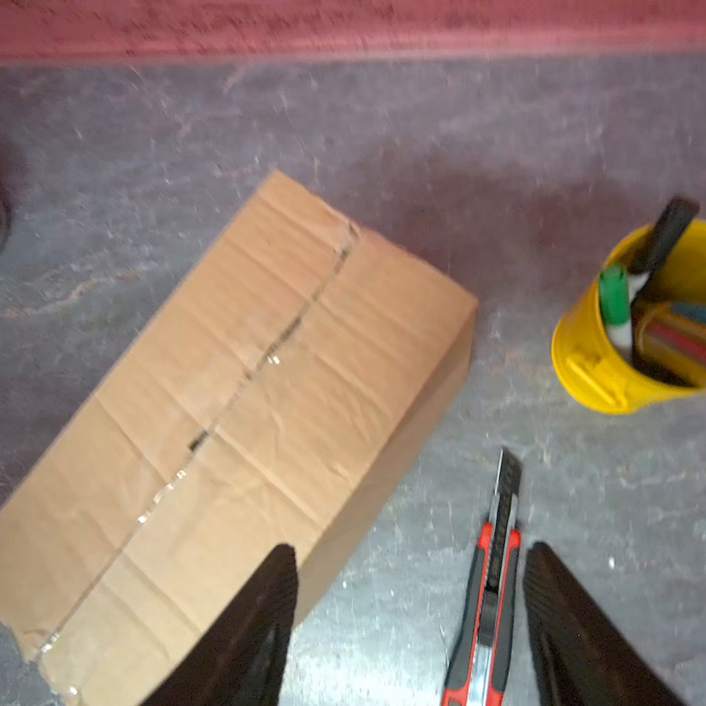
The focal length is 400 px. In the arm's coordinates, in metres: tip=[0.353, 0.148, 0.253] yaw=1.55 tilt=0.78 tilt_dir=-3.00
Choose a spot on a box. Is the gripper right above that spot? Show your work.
Box: at (247, 435)
Spot straight below the gripper: (447, 502)
Offset right in the picture: about -0.079 m
Offset up in the picture: about 0.035 m
Picture right, in the arm's axes = (cos(yaw), sin(yaw)) = (cos(1.55), sin(1.55)) = (0.021, 1.000)
Picture up, in the arm's axes = (-sin(yaw), cos(yaw)) = (-1.000, 0.021)
Move = offset right * picture right + offset up * picture up = -0.079 * (0.021, 1.000) + 0.035 * (-1.000, 0.021) = (-0.037, -0.078) m
Target = tip + move = (0.353, 0.148) + (-0.037, -0.078) = (0.316, 0.070) m
Distance to move = sqrt((-0.037)^2 + (-0.078)^2) = 0.086 m
Lined up (within 0.02 m)? 0.086 >= 0.02, so no
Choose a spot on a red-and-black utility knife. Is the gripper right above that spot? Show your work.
Red-and-black utility knife: at (479, 663)
Spot straight below the gripper: (447, 502)
Offset right in the picture: about 0.019 m
Offset up in the picture: about -0.103 m
Picture right, in the arm's axes = (cos(yaw), sin(yaw)) = (cos(1.55), sin(1.55)) = (0.021, 1.000)
Picture up, in the arm's axes = (-sin(yaw), cos(yaw)) = (-1.000, 0.021)
Move = offset right * picture right + offset up * picture up = 0.019 * (0.021, 1.000) + (-0.103) * (-1.000, 0.021) = (0.103, 0.017) m
Target = tip + move = (0.353, 0.148) + (0.103, 0.017) = (0.456, 0.165) m
Distance to move = sqrt(0.103^2 + 0.017^2) = 0.104 m
Lined up (within 0.02 m)? 0.104 >= 0.02, so no
